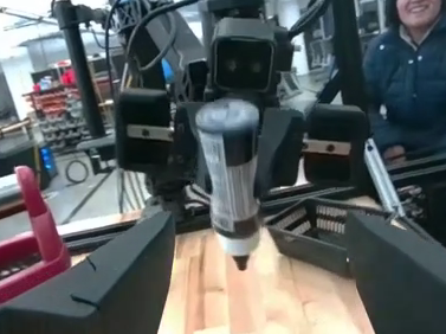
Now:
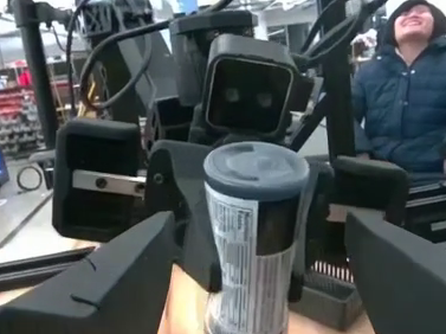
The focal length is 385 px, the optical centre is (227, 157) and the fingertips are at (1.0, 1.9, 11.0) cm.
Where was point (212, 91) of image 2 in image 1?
[217, 63]
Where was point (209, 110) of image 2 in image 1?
[216, 76]
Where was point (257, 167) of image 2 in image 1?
[226, 111]
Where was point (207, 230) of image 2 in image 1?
[203, 157]
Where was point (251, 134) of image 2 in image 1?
[247, 92]
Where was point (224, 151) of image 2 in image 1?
[208, 104]
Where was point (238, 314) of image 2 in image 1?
[223, 205]
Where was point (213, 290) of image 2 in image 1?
[209, 192]
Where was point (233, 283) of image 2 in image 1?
[217, 186]
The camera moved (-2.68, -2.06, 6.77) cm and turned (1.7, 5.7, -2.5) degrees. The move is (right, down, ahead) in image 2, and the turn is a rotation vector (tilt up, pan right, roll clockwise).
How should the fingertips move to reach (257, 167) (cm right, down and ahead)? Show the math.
In image 1: (226, 111)
Lens distortion: small
Without the rotation = (226, 111) rotated by (-1.7, -5.7, 2.5) degrees = (189, 122)
Shift in x = 189 - 257 = -68 px
Pixels from centre = 189 - 227 = -38 px
Depth = (focal length × move right - pixels from centre × move ahead) / shift = (385 × (-2.68) - (-38) × 6.77) / (-68) = (-1031.8 - (-257.26)) / (-68) = -774.54 / (-68) = 11.4 cm
Right of the camera = (x - centre x) × depth / focal length = (257 - 227) × 11.4 / 385 = 0.9 cm
Down from the camera = (y - centre y) × depth / focal length = (167 - 157) × 11.4 / 385 = 0.3 cm
From the fingertips = (right, down, depth) - fingertips = (0.9, 0.3, 11.4) - (1.0, 1.9, 11.0) = (-0.1, -1.6, 0.4) cm
Would closing now pinch that exact spot? maybe
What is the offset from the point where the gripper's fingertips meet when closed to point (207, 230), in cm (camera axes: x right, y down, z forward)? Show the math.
In image 1: (203, 157)
Lens distortion: small
Without the rotation = (203, 157) rotated by (-1.7, -5.7, 2.5) degrees = (164, 167)
Shift in y = 167 - 230 = -63 px
Pixels from centre = 167 - 157 = 10 px
Depth = (focal length × move down - pixels from centre × move ahead) / shift = (385 × (-2.06) - 10 × 6.77) / (-63) = (-793.1 - 67.7) / (-63) = -860.8 / (-63) = 13.7 cm
Right of the camera = (x - centre x) × depth / focal length = (207 - 227) × 13.7 / 385 = -0.7 cm
Down from the camera = (y - centre y) × depth / focal length = (230 - 157) × 13.7 / 385 = 2.6 cm
From the fingertips = (right, down, depth) - fingertips = (-0.7, 2.6, 13.7) - (1.0, 1.9, 11.0) = (-1.7, 0.7, 2.7) cm
Would closing now pinch that exact spot? no
